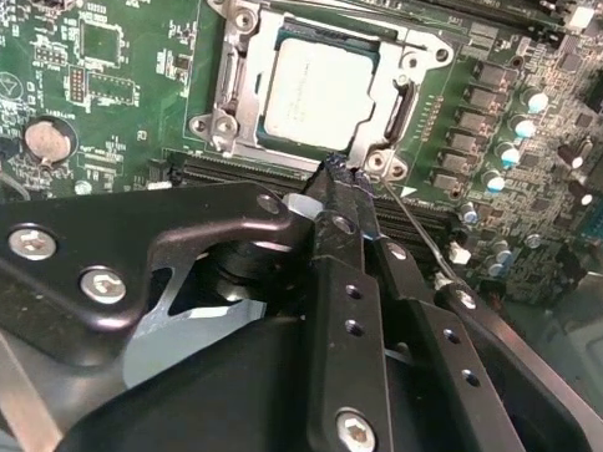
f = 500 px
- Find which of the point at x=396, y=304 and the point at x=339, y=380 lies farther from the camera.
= point at x=396, y=304
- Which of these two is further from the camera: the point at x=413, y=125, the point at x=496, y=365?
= point at x=413, y=125
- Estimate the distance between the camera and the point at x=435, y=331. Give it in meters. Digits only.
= 0.090
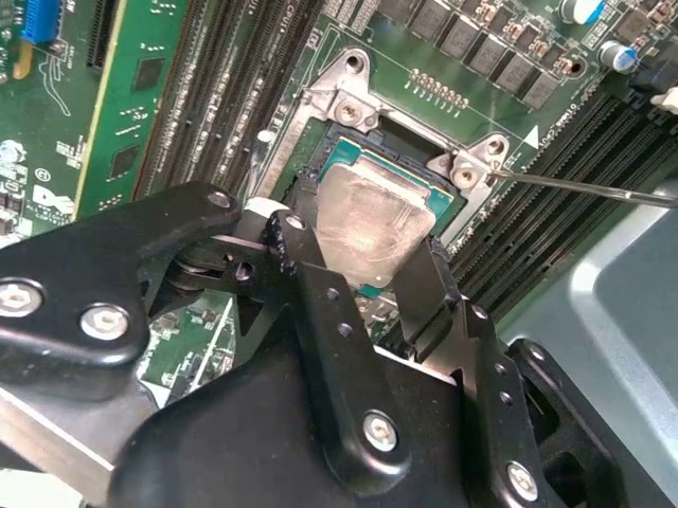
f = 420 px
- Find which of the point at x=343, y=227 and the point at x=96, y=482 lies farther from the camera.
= point at x=343, y=227
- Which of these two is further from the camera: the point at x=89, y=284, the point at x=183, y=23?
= point at x=183, y=23
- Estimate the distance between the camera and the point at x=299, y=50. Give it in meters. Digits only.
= 0.127
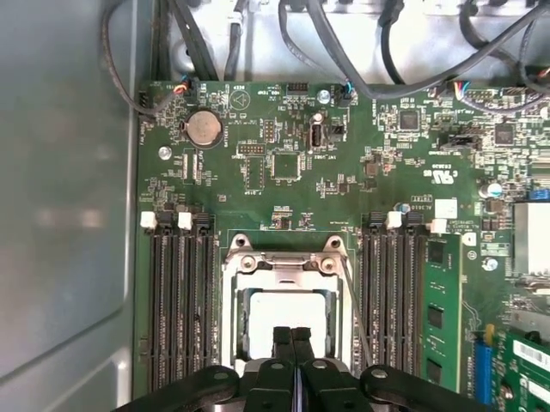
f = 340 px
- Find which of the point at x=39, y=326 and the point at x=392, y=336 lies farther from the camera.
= point at x=392, y=336
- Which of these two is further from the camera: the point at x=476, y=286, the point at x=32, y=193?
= point at x=476, y=286
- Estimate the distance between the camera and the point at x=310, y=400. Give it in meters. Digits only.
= 0.103
